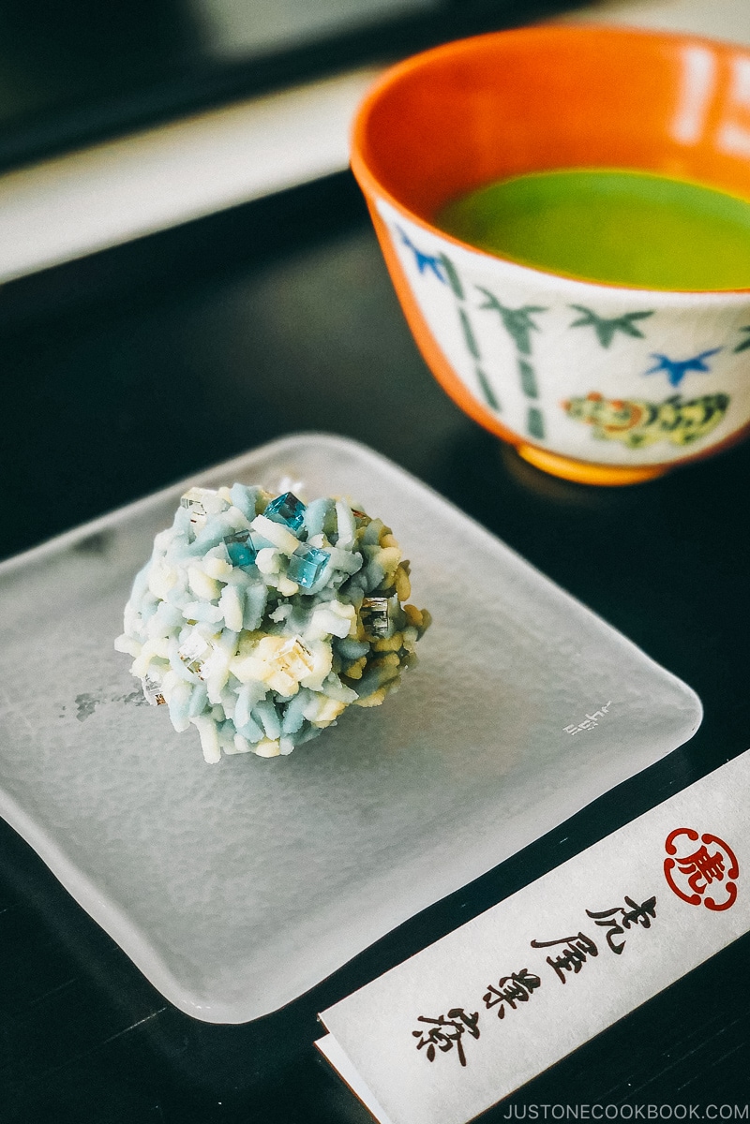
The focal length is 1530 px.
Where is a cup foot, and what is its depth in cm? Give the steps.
Pixel: (588, 468)
Edge pixels: (518, 454), (664, 474)
Size in pixels = √((664 - 518)² + (474 - 454)²) = 147 px
True size ≈ 4.1 cm
Depth = focal length × true size / size in pixels = 1530 × 4.1 / 147 = 42.7 cm
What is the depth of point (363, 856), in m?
0.345
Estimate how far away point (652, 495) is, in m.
0.433
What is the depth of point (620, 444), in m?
0.401
